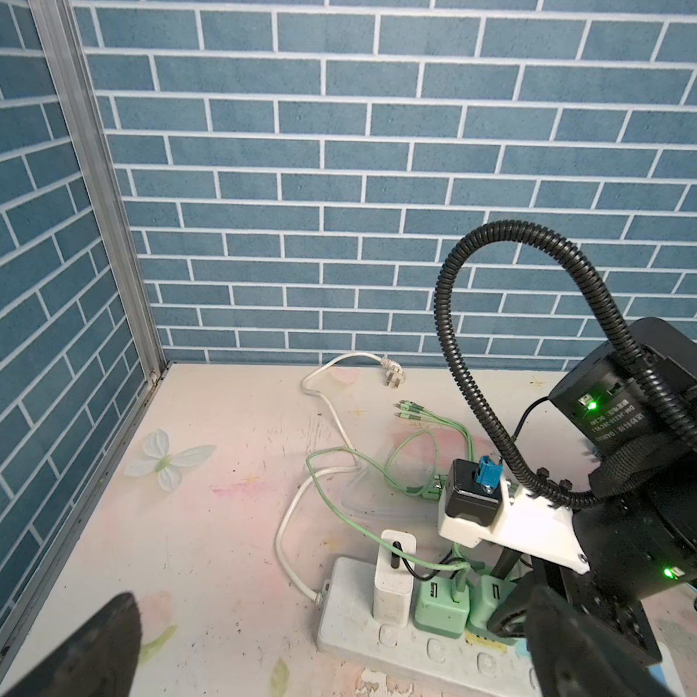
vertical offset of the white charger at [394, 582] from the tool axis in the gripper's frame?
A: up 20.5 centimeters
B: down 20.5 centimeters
B
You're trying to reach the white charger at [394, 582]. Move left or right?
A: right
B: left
A
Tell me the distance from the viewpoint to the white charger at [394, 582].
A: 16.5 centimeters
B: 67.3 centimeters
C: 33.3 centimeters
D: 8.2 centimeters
C
